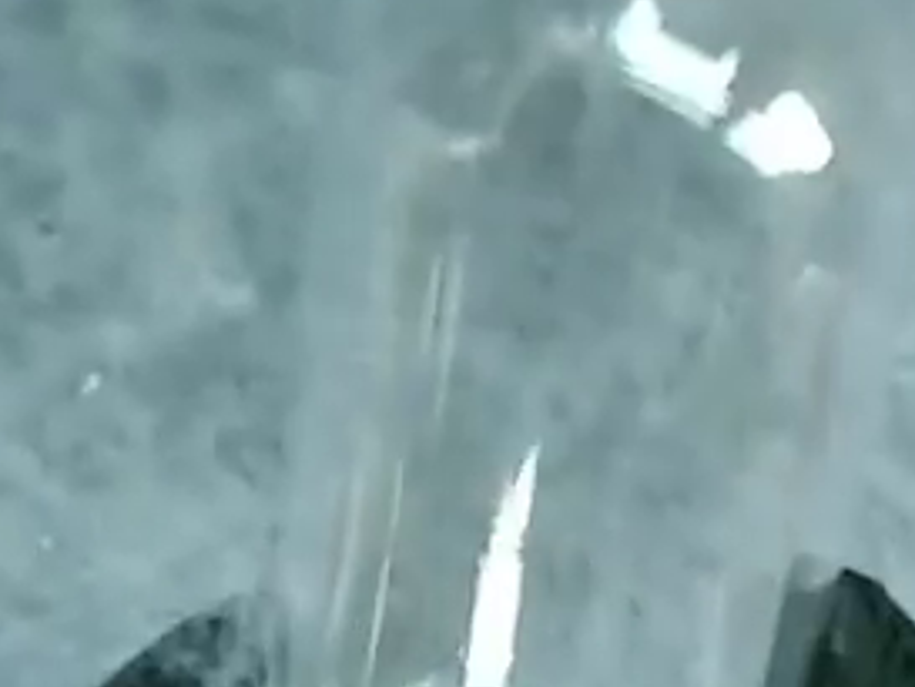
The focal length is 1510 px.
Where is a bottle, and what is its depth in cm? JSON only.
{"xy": [598, 115], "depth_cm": 11.6}
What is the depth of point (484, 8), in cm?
11.8
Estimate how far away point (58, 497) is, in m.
0.135
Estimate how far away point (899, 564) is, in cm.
14.1
